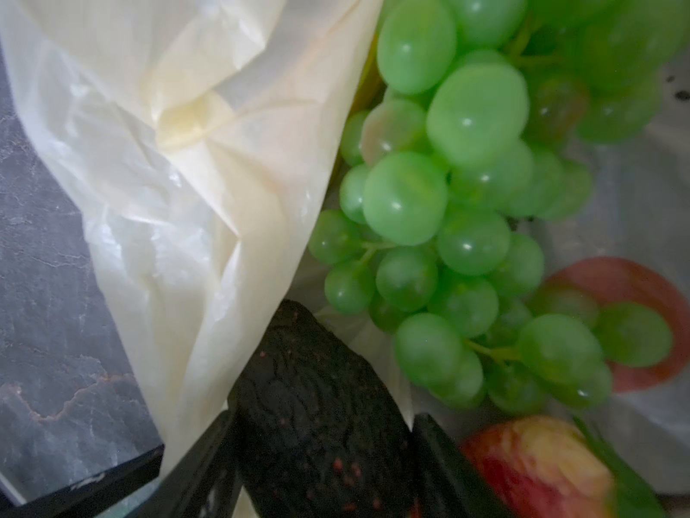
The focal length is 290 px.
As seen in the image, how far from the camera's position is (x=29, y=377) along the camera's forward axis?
19.8 centimetres

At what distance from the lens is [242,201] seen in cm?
6.5

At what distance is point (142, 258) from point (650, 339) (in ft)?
0.492

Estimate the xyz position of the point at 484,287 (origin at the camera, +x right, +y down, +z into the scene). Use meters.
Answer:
(0.038, 0.007, 0.083)

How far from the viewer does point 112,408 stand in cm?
17.5

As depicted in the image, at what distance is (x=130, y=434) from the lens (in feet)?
0.564

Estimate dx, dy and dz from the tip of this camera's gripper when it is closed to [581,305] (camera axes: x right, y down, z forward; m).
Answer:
(0.084, -0.036, 0.006)

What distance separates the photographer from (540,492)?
3.00 inches

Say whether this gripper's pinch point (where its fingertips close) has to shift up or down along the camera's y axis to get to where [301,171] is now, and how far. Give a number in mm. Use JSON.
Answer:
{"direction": "up", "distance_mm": 70}

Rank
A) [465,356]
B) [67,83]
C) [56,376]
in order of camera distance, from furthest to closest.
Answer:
[56,376], [465,356], [67,83]

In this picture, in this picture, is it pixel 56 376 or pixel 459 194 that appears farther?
pixel 56 376

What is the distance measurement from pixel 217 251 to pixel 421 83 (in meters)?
0.061

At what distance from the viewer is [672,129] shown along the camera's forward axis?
99mm

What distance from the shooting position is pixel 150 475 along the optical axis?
11.6 cm

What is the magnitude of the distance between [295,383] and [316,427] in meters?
0.012

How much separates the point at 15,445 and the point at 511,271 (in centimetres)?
35.1

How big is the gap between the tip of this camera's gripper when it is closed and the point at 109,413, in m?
0.171

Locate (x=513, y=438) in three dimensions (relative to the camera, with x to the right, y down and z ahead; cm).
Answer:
(4.8, 4.8, 8.6)

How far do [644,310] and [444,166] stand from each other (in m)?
0.087

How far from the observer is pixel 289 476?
69 millimetres

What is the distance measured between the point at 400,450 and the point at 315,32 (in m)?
0.094

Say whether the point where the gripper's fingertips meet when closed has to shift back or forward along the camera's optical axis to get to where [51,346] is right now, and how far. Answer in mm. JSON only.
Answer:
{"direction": "forward", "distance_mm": 95}

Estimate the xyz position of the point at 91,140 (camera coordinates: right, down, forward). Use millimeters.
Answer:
(-59, -26, 63)

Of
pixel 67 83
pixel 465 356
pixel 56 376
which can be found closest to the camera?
pixel 67 83

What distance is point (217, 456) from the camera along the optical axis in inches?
2.56

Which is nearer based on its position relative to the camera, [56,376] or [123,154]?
[123,154]

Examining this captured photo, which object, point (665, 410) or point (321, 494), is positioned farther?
point (665, 410)
